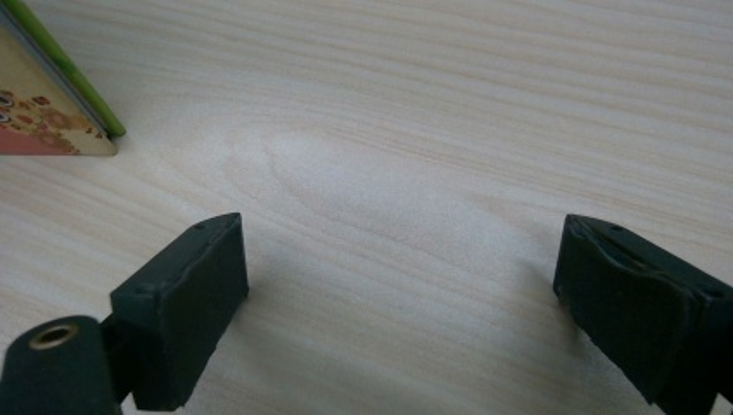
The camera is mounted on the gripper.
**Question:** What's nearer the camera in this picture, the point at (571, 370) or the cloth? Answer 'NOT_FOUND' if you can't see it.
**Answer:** NOT_FOUND

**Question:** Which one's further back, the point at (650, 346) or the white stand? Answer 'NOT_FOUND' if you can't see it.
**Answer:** NOT_FOUND

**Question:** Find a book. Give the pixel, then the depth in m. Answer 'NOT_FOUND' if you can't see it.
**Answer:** (44, 130), 0.11 metres

